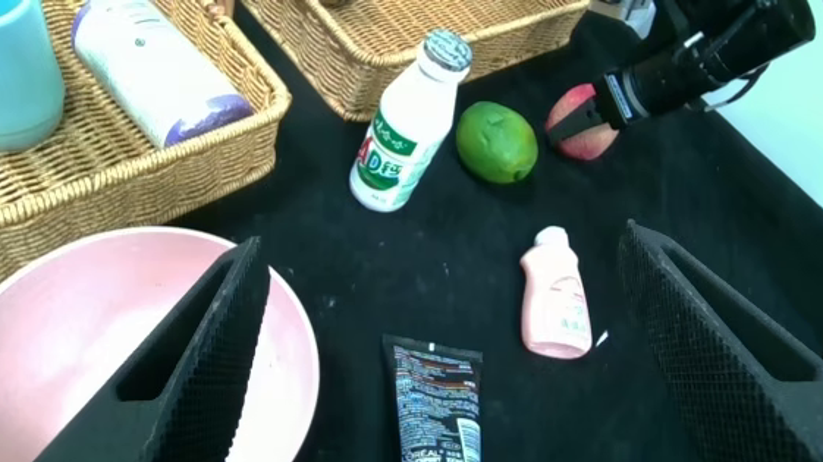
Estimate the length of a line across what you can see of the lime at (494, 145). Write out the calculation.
True span ~ 6.4 cm
Endpoints: (479, 177), (513, 110)
Apparent span = sqrt((513 - 479)**2 + (177 - 110)**2) = 75 px
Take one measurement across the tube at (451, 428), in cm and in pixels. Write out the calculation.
True span ~ 5.1 cm
Endpoints: (399, 428), (480, 428)
Apparent span = 480 - 399 = 81 px
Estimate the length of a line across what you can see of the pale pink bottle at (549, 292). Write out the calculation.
True span ~ 4.6 cm
Endpoints: (526, 293), (583, 292)
Apparent span = sqrt((583 - 526)**2 + (293 - 292)**2) = 57 px
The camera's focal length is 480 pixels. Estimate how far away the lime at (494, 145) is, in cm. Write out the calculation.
Distance from the camera = focal length * true span / apparent span = 480 * 6.4 / 75 = 41.0 cm
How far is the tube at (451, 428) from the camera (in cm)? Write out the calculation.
Distance from the camera = focal length * true span / apparent span = 480 * 5.1 / 81 = 30.2 cm
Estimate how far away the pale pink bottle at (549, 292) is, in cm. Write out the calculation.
Distance from the camera = focal length * true span / apparent span = 480 * 4.6 / 57 = 38.7 cm
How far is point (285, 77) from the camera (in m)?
0.414
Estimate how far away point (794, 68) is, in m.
0.623
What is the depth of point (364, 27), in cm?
48.0
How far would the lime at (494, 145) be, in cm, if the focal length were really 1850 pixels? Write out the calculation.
Distance from the camera = focal length * true span / apparent span = 1850 * 6.4 / 75 = 157.9 cm
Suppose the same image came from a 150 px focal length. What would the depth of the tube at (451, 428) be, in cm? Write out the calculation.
Distance from the camera = focal length * true span / apparent span = 150 * 5.1 / 81 = 9.4 cm
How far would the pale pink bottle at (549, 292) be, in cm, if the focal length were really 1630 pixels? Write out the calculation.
Distance from the camera = focal length * true span / apparent span = 1630 * 4.6 / 57 = 131.5 cm
